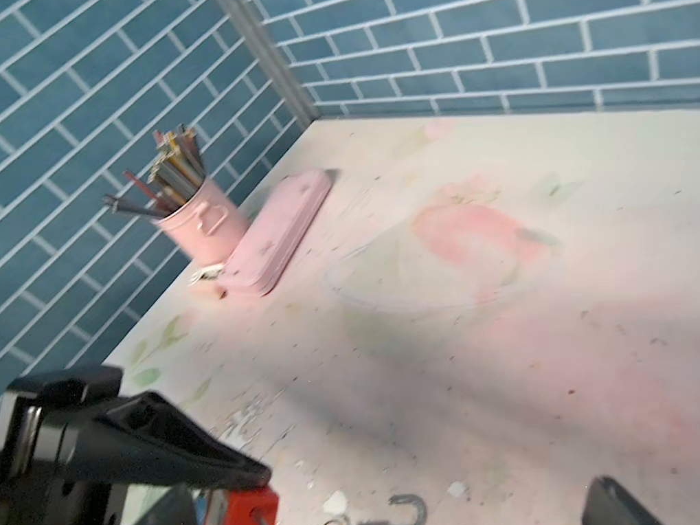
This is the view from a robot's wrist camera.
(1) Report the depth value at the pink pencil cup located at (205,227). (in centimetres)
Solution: It's 62.4 centimetres away.
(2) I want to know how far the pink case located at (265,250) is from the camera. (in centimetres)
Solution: Around 60.8 centimetres.
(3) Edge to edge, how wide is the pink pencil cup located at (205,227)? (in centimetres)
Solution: 8.8 centimetres, roughly.
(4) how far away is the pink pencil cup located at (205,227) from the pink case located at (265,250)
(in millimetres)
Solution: About 91 millimetres, straight-line.
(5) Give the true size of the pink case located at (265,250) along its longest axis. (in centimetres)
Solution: around 20.1 centimetres
